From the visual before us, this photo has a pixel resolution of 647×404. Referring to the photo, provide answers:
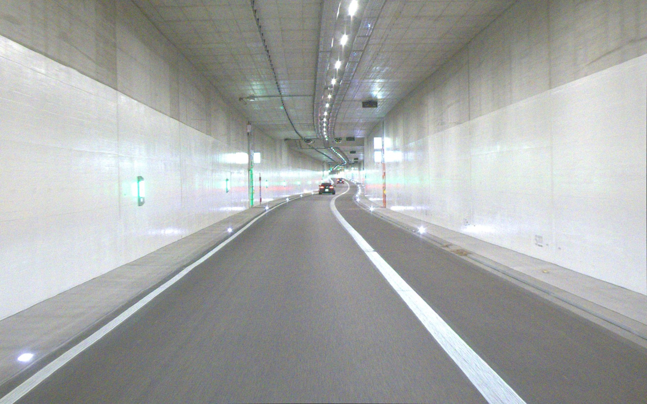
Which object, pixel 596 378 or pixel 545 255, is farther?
pixel 545 255

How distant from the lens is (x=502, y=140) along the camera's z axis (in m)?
26.4

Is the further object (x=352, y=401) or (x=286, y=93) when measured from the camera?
(x=286, y=93)

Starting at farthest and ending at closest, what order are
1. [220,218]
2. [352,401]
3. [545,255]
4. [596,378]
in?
[220,218], [545,255], [596,378], [352,401]

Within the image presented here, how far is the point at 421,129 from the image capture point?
45.8m

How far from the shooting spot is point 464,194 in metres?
33.6

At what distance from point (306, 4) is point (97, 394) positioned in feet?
52.1

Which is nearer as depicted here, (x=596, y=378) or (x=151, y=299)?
(x=596, y=378)

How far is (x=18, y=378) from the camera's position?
28.2ft

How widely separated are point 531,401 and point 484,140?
2153 cm

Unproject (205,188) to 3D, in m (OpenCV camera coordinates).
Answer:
(-3.37, -0.29, 33.62)

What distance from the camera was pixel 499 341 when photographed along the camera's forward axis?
10861 mm

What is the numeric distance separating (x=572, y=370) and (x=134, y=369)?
3466 mm

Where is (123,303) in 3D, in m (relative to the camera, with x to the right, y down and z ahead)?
(-2.31, 1.23, 13.52)

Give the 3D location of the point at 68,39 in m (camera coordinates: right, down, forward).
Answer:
(-3.33, -2.08, 15.24)

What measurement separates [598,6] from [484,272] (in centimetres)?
459

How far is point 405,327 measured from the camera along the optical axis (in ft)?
39.1

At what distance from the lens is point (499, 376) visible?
8.88 metres

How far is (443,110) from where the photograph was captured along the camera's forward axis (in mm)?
38552

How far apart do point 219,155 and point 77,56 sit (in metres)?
23.3

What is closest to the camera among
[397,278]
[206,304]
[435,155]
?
[206,304]

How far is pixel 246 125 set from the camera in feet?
182

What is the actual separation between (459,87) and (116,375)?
26463 mm
